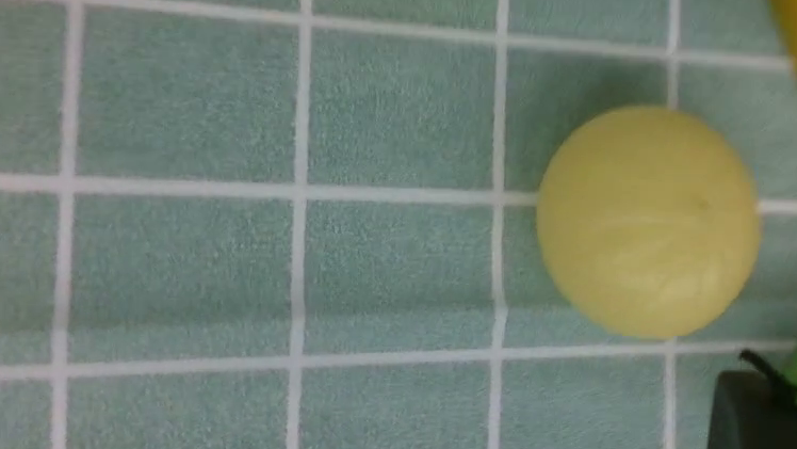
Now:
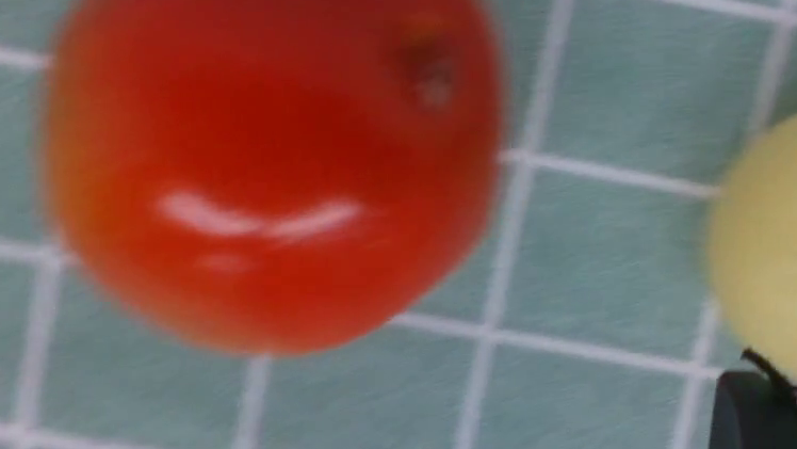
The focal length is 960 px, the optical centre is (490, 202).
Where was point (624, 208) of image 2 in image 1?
out of view
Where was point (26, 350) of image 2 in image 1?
out of view
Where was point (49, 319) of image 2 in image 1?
out of view
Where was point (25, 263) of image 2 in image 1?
out of view
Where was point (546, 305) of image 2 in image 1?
out of view
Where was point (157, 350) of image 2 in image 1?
out of view
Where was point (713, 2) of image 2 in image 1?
out of view
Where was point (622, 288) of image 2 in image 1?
out of view
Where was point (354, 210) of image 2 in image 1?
out of view
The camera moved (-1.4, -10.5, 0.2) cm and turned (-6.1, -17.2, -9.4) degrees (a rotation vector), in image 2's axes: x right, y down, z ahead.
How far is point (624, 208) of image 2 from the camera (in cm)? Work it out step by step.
Same point in image 1: out of view, so can't triangulate
Estimated depth ~ 21.1 cm
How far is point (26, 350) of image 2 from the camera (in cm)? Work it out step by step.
Same point in image 1: out of view, so can't triangulate
Estimated depth ~ 21.1 cm
